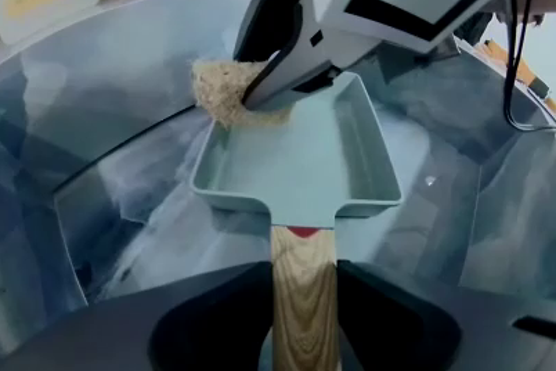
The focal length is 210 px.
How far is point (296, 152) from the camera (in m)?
0.217
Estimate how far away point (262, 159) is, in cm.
20.5
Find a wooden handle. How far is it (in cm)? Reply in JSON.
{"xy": [304, 330], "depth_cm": 8.5}
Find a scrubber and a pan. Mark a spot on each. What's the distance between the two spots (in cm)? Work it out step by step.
Scrubber: pixel (221, 89), depth ≈ 15.3 cm
Pan: pixel (292, 164), depth ≈ 20.7 cm
Gap in the image plane ≈ 8.0 cm
Depth gap = 20.7 − 15.3 = 5.4 cm
Straight-line distance = √(gap in the image plane² + depth gap²) = √(8.0² + 5.4²) = 9.7 cm
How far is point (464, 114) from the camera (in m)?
0.234
